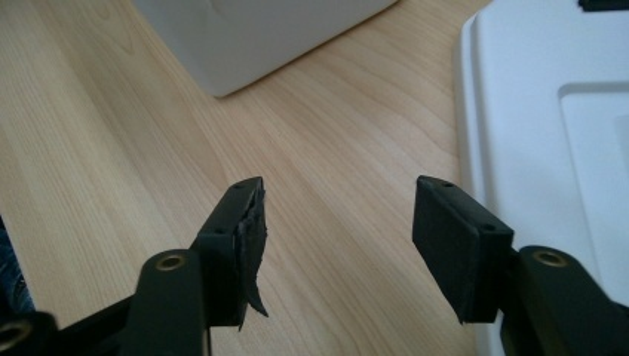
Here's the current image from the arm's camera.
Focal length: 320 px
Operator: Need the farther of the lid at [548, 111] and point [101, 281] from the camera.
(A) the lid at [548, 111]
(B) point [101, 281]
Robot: (B)
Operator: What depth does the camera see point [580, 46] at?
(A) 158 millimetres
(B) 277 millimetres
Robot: (A)
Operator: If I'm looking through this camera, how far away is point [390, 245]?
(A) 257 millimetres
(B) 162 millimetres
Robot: (B)
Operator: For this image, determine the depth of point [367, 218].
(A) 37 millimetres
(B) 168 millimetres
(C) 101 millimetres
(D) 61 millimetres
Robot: (B)
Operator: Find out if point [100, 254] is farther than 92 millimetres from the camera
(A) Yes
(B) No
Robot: (A)
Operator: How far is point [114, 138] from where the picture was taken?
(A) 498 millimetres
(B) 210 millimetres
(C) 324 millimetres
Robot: (B)
